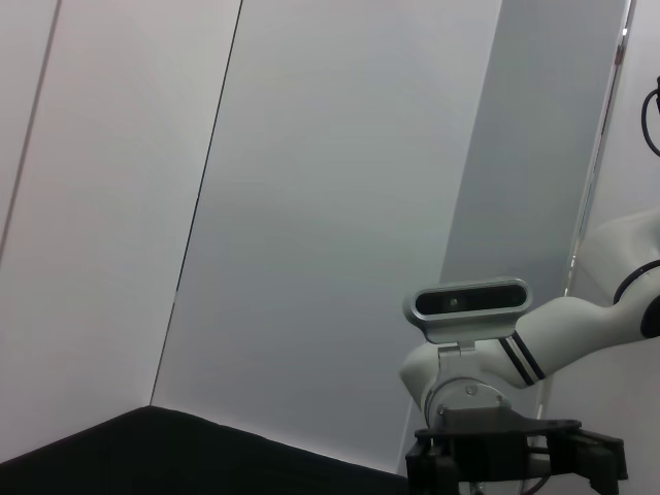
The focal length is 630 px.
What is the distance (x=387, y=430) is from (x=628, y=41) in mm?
838

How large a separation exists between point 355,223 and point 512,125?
0.355 meters

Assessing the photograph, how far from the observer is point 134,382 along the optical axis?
87.9cm

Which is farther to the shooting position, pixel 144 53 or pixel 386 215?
pixel 386 215

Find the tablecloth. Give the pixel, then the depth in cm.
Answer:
(156,454), 78.1 cm

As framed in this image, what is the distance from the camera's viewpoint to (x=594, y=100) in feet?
3.852

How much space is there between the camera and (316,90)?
0.937 meters

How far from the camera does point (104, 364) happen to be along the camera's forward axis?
31.20 inches

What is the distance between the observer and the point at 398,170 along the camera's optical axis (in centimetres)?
93.6

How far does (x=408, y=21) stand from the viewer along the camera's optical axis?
0.933 m

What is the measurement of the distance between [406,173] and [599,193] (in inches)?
17.77

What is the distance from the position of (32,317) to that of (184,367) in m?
0.333

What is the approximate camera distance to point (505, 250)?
1.104 m

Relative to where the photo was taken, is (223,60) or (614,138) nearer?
(223,60)

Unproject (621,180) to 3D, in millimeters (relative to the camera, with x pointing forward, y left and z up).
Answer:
(1168, -549, 128)

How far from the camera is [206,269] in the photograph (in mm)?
939

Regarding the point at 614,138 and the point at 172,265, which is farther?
the point at 614,138

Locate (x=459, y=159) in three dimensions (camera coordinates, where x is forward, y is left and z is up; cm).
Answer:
(93.8, -20.3, 13.6)
